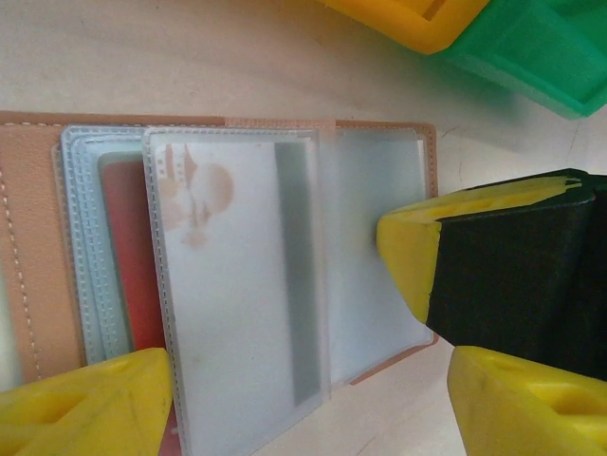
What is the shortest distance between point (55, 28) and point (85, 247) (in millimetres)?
54

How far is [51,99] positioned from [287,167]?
0.212 feet

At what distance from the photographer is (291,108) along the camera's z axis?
12.8cm

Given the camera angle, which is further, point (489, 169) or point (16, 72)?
point (489, 169)

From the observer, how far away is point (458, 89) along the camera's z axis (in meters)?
0.179

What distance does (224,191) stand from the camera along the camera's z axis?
0.103 m

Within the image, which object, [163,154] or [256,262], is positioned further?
[256,262]

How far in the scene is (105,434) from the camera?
0.216 feet

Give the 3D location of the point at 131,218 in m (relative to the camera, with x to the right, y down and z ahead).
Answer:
(-0.046, -0.002, 0.098)

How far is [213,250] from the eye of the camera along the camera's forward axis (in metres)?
0.104

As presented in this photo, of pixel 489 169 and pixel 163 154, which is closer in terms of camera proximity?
pixel 163 154

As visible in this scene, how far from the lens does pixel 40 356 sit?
0.091m

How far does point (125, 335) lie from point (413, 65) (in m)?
0.150

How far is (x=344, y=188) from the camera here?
0.138 m

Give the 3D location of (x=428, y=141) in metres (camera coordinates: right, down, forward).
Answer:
(0.057, -0.039, 0.169)

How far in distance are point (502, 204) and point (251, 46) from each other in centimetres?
9.1

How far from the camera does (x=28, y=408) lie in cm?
6.7

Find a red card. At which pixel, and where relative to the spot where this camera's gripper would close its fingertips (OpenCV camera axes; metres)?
(133, 256), offset (-0.047, -0.027, 0.006)
